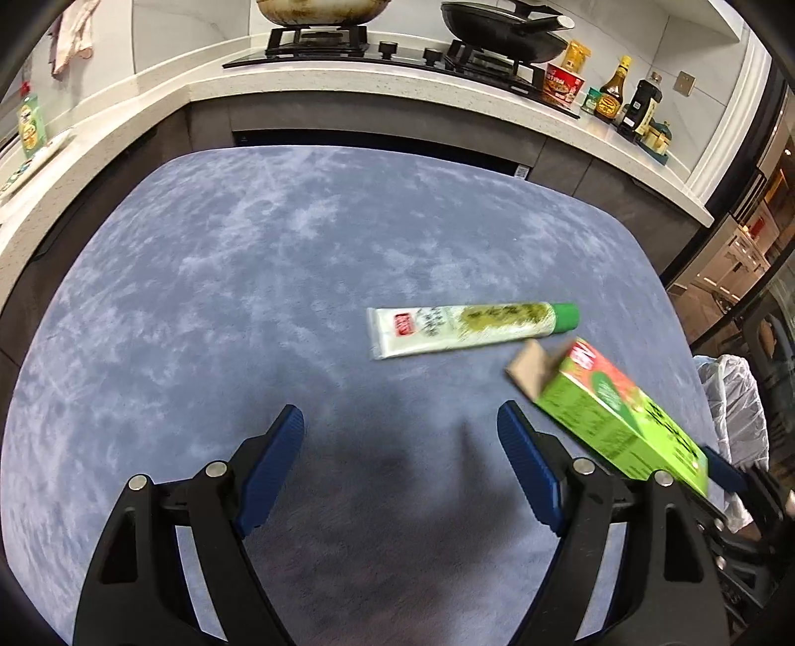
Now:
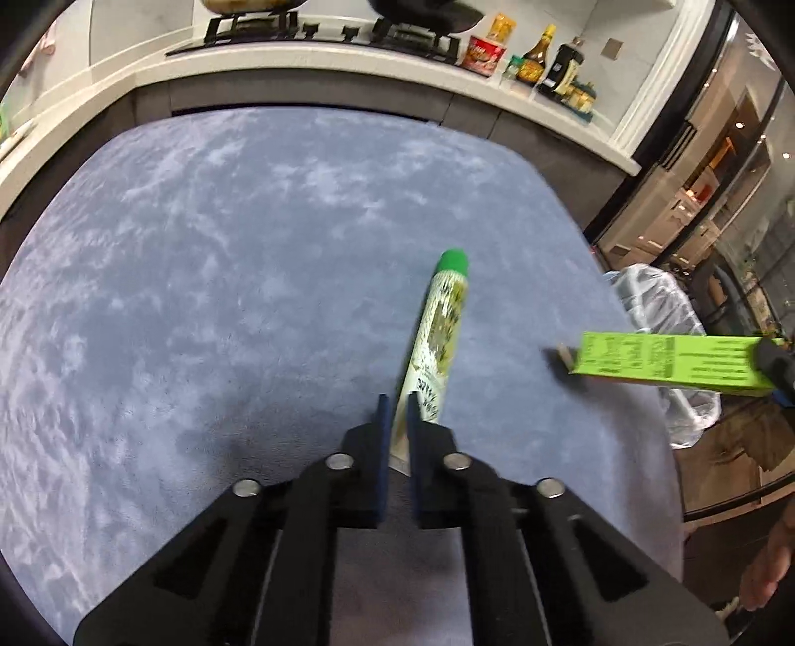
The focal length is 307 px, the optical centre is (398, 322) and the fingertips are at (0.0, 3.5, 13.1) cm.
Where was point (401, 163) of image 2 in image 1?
[530, 253]
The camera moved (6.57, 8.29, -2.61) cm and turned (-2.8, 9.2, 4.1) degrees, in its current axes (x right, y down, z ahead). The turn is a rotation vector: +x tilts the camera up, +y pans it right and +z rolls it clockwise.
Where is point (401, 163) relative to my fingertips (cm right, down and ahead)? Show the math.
Match in image 1: (530, 253)
Lens distortion: too large to triangulate
Depth ~ 28.2 cm
Right of the camera ~ 0.3 cm
Down from the camera ~ -16.2 cm
From the fingertips = (right, down, depth) - fingertips = (0.3, -16.2, 28.2) - (0.0, 3.5, 13.1) = (0.3, -19.7, 15.1) cm
Is that point where the fingertips would close? no
